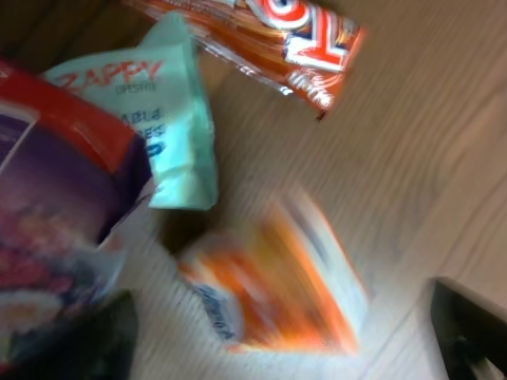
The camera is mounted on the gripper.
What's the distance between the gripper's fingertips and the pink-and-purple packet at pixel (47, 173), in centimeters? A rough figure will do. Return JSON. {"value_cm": 6}
